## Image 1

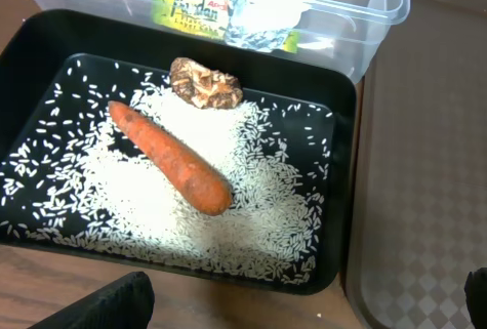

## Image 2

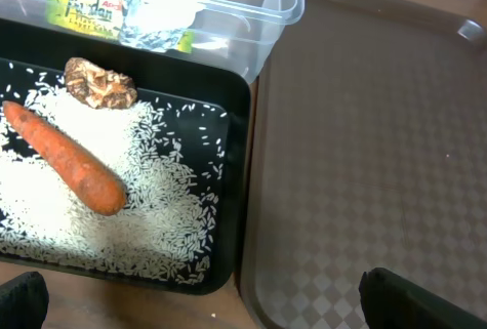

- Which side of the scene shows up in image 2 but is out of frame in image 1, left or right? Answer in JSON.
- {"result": "right"}
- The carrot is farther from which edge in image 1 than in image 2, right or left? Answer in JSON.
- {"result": "left"}
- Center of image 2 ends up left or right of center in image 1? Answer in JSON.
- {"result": "right"}
